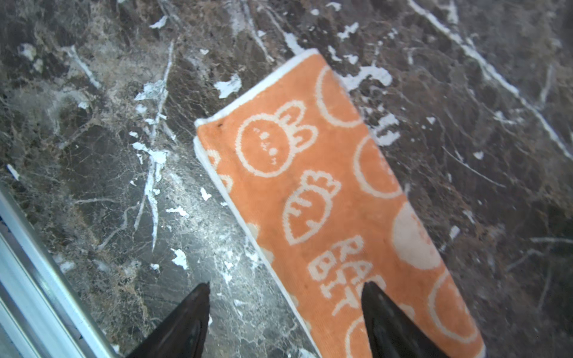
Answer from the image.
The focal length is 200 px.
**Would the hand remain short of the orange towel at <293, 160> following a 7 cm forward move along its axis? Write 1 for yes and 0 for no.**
1

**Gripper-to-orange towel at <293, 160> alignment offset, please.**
0.9 cm right, then 2.6 cm up.

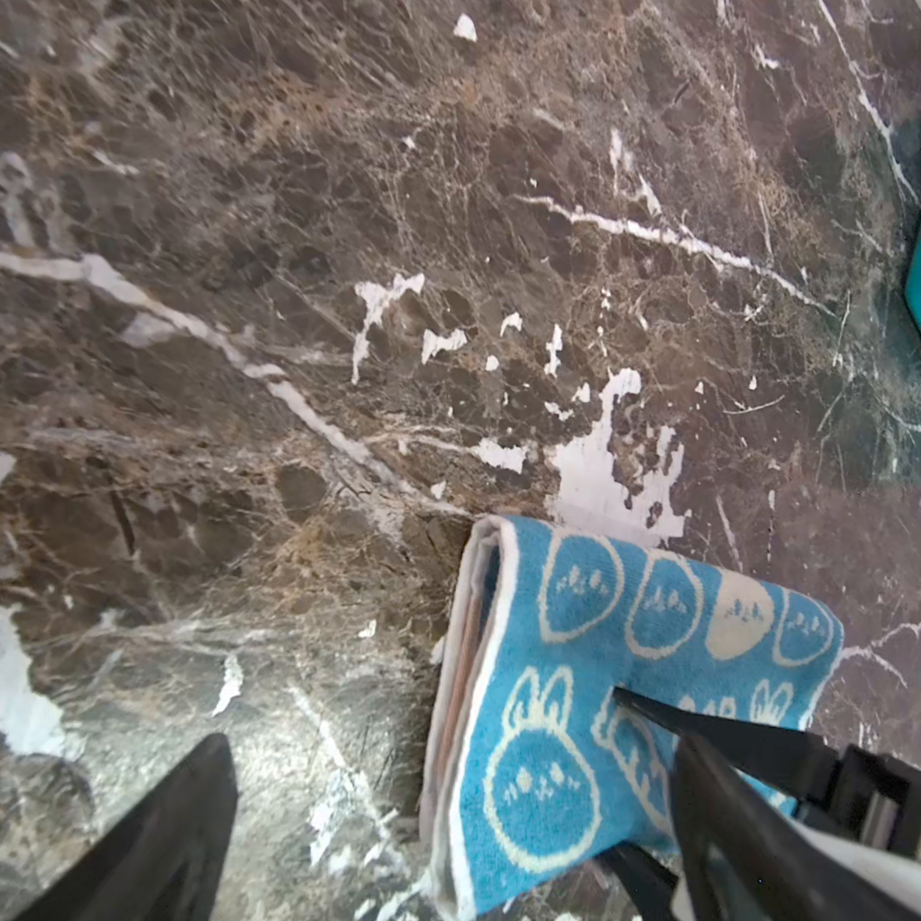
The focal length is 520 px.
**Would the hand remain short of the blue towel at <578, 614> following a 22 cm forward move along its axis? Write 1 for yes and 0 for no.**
0

